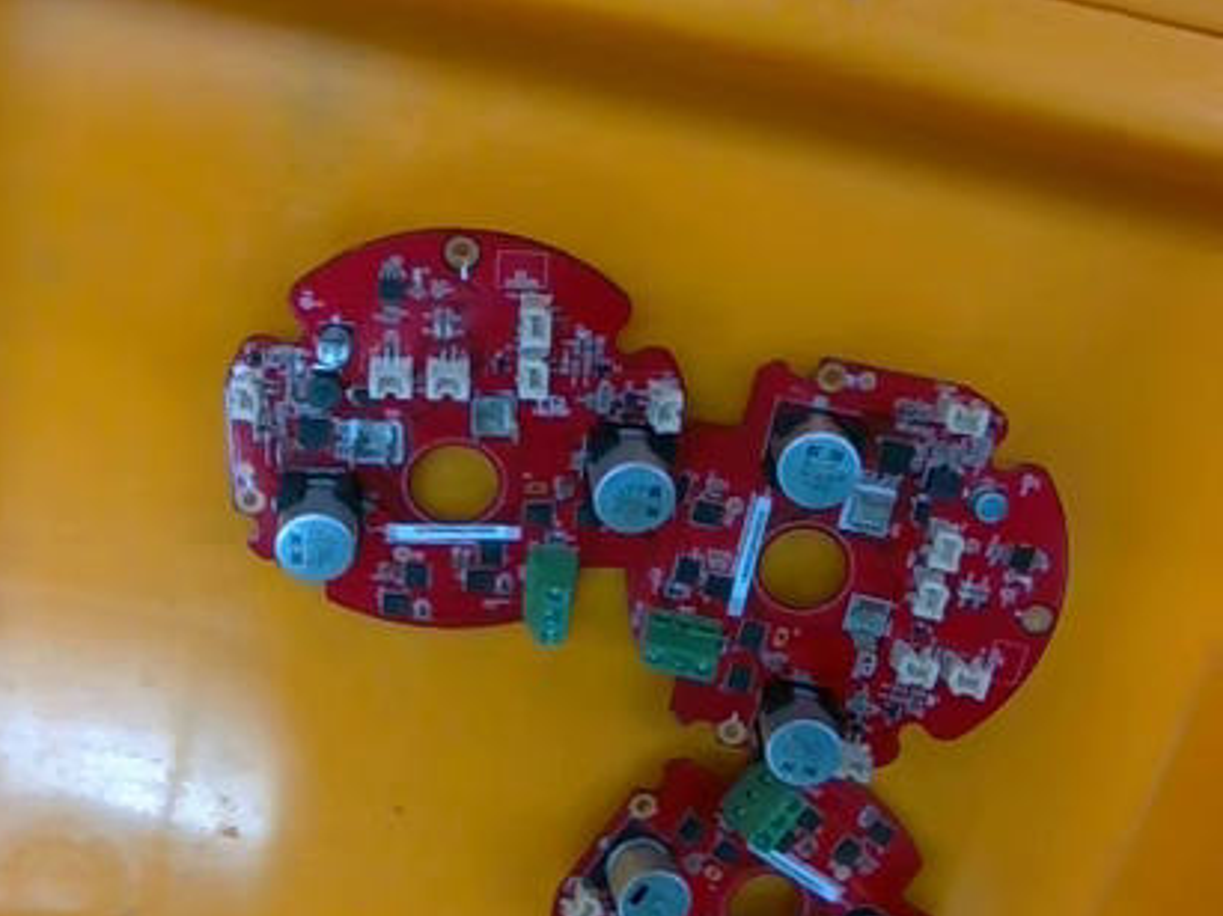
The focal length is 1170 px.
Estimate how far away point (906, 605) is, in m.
0.249
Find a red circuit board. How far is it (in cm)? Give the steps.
Position in the image: (941, 617)
Edge pixels: (816, 688), (904, 376)
Apparent span = sqrt((904 - 816)**2 + (688 - 376)**2) = 324 px
Actual span ~ 7.2 cm
Depth = focal length * actual span / apparent span = 1170 * 7.2 / 324 = 26.0 cm
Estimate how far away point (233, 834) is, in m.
0.277
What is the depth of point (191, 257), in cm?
23.4
